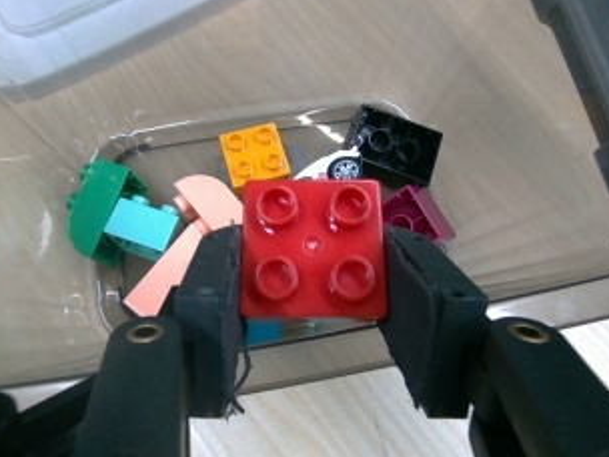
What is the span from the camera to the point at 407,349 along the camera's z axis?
0.084 meters

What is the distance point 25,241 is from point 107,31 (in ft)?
0.450

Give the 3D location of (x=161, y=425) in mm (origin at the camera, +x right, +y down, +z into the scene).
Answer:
(-17, 24, 51)

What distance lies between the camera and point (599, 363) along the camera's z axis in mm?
246

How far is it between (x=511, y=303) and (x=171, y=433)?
88 mm

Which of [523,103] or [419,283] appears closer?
[419,283]

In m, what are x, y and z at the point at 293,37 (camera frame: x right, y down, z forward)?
(-0.007, -0.124, 0.282)

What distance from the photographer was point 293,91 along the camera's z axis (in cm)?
27.1

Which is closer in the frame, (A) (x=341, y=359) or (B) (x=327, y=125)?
(A) (x=341, y=359)

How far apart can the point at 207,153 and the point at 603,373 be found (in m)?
0.250

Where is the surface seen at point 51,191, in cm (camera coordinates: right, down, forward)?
(-14.3, -2.1, 23.6)

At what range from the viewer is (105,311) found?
0.222 m

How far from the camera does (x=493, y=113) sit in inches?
11.15

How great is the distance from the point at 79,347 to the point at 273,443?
0.111 metres

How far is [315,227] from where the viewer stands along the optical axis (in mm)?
101

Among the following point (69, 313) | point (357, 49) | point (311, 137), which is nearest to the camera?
point (69, 313)

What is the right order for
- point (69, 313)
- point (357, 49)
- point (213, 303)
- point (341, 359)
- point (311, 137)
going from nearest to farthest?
point (213, 303) < point (341, 359) < point (69, 313) < point (311, 137) < point (357, 49)

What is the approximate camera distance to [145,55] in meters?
0.267

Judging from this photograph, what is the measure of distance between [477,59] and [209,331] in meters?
0.287

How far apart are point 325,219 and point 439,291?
1.38 inches

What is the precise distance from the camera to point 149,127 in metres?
0.253

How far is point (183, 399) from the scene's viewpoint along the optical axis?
56 millimetres
